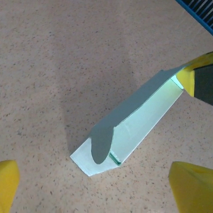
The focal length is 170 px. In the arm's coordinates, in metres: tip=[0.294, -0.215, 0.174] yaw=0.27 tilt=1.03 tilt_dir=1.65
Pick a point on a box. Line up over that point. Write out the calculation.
Box: pixel (140, 117)
Spot straight below the gripper: (56, 190)
Offset right in the picture ~ 0.071 m
Offset up in the picture ~ 0.068 m
Picture right, in the arm's axes = (cos(yaw), sin(yaw)) = (cos(0.27), sin(0.27)) = (0.964, 0.267)
Picture up, in the arm's axes = (-sin(yaw), cos(yaw)) = (-0.267, 0.964)
Move = offset right * picture right + offset up * picture up = 0.071 * (0.964, 0.267) + 0.068 * (-0.267, 0.964) = (0.050, 0.085) m
Goal = tip + move = (0.294, -0.215) + (0.050, 0.085) = (0.344, -0.130) m
Length of the move = sqrt(0.050**2 + 0.085**2) = 0.099 m
Lined up already (within 0.02 m)? 0.099 >= 0.02, so no
